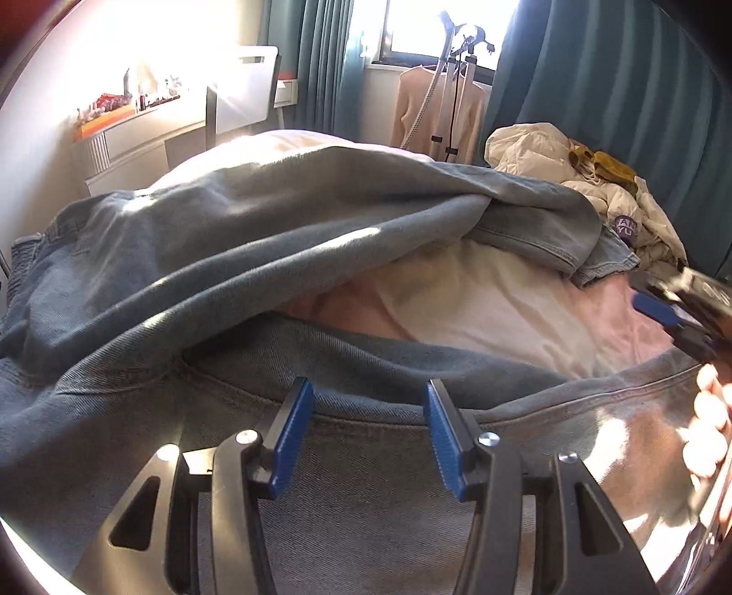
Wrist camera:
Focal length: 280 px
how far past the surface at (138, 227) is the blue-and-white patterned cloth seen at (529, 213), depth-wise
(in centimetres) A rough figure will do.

blue-and-white patterned cloth not visible

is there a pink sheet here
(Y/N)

Y

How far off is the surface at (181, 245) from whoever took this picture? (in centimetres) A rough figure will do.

15 centimetres

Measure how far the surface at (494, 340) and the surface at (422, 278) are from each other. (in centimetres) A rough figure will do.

8 centimetres

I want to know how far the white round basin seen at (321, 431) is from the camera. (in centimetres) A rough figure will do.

no white round basin in this image

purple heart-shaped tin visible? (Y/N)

N

